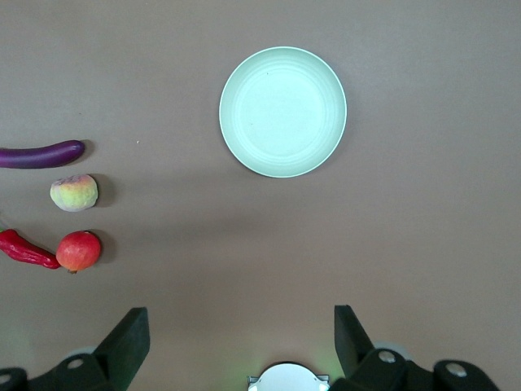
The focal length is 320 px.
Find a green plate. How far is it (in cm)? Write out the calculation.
Pixel: (282, 109)
Edges: (282, 46), (282, 177)
Apparent size = 177 − 46 = 131 px
Real size ≈ 22.3 cm
Distance = focal length × real size / apparent size = 320 × 22.3 / 131 = 54.5 cm
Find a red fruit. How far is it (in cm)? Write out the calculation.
Pixel: (78, 250)
Edges: (70, 234), (87, 267)
Apparent size = √((87 − 70)² + (267 − 234)²) = 37 px
Real size ≈ 7.4 cm
Distance = focal length × real size / apparent size = 320 × 7.4 / 37 = 64.0 cm
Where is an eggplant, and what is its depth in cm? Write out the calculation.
Pixel: (54, 155)
Edges: (41, 147), (43, 168)
Apparent size = √((43 − 41)² + (168 − 147)²) = 21 px
Real size ≈ 3.9 cm
Distance = focal length × real size / apparent size = 320 × 3.9 / 21 = 59.4 cm
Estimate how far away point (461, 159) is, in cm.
57.0
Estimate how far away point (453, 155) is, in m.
0.57
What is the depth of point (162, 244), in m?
0.66
